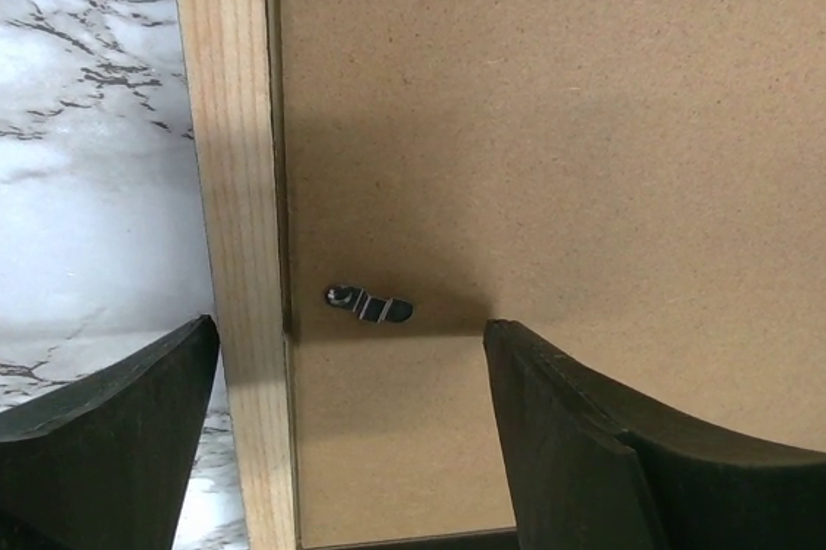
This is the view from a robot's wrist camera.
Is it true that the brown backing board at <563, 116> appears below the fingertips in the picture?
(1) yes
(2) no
(2)
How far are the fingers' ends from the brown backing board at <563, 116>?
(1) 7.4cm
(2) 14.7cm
(1)
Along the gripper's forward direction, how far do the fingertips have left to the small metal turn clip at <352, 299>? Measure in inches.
0.3in.
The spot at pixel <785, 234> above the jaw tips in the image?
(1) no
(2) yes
(2)
